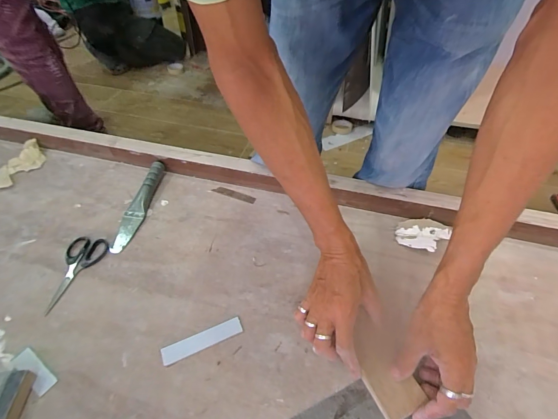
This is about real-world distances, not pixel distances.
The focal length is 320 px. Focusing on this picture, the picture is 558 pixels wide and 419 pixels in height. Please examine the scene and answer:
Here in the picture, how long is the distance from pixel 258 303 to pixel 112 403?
0.214 metres

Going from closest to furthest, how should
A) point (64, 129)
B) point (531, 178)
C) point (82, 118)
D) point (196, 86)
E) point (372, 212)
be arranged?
point (531, 178), point (372, 212), point (64, 129), point (82, 118), point (196, 86)

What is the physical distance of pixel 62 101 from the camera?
104.6 cm

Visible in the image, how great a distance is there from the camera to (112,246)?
528mm

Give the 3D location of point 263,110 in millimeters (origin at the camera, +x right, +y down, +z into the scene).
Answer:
(-17, -103, 334)

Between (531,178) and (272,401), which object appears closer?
(531,178)

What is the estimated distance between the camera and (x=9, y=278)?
49.8 centimetres

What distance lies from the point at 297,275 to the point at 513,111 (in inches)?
13.43

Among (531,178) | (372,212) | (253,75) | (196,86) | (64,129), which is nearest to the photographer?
(531,178)

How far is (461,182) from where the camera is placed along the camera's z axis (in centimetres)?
120.6

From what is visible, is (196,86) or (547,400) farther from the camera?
(196,86)

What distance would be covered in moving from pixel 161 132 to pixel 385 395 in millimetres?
1266

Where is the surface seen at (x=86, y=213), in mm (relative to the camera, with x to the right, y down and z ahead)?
(-358, 7, 594)

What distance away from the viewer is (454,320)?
1.103ft

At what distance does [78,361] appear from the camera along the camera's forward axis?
1.357 ft

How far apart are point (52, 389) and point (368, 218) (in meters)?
0.515

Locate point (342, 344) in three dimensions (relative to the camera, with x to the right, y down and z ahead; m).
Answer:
(0.076, 0.161, 0.378)

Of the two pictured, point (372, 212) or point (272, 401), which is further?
point (372, 212)

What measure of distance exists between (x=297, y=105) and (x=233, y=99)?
0.069 m

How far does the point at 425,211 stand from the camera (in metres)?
0.558

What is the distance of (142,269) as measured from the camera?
1.663ft

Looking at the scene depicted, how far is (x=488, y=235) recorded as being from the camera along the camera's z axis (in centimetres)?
30.3

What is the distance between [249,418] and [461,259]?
0.297 m
